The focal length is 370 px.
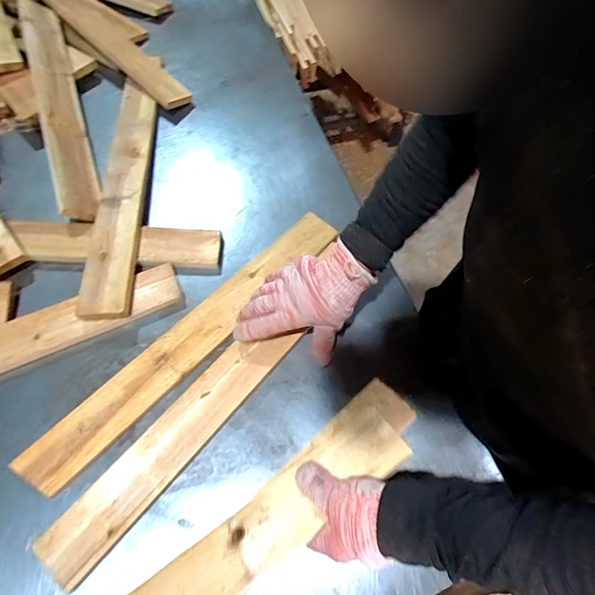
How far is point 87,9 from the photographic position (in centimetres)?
76.2

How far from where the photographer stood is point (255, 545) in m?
0.339

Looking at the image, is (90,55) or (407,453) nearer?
(407,453)

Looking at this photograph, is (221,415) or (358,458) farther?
(221,415)

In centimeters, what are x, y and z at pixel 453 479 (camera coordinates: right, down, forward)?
(17.4, 20.4, 41.9)

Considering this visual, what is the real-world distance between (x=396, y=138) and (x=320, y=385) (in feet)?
5.081

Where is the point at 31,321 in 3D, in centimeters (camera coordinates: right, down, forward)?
(-34.0, 3.0, 47.8)

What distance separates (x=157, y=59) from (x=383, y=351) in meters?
0.708

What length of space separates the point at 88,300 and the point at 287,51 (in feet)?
3.080

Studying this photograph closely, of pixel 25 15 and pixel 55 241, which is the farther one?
pixel 25 15

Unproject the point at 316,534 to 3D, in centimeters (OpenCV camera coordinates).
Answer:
(1.7, 21.5, 33.9)

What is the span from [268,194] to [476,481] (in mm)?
484

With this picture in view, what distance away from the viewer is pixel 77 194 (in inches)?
21.59

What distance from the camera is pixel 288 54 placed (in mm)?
1056

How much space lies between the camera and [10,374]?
1.502 ft

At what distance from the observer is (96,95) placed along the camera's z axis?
2.364 ft

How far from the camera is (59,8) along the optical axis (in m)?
0.727

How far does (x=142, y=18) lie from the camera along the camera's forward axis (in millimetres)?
823

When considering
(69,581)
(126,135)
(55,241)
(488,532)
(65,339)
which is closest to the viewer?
(488,532)

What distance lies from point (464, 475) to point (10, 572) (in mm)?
482

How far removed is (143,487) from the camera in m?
0.391

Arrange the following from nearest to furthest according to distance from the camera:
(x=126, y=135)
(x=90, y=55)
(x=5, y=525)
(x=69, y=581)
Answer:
(x=69, y=581)
(x=5, y=525)
(x=126, y=135)
(x=90, y=55)

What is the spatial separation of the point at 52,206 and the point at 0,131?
0.609ft
